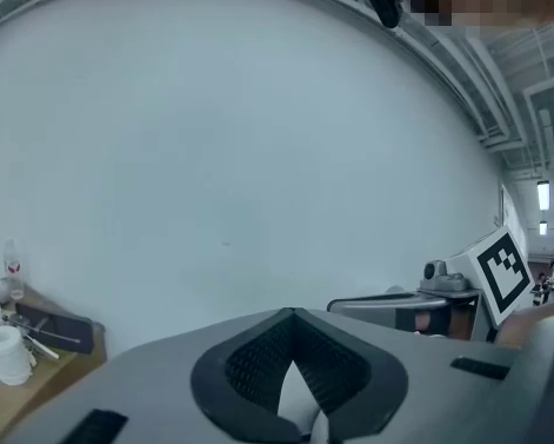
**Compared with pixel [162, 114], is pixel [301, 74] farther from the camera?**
yes

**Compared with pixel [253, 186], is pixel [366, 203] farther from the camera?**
yes

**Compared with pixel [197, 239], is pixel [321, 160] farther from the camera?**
yes

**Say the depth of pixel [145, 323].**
480 millimetres

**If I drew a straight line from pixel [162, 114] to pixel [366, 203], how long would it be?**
838 millimetres

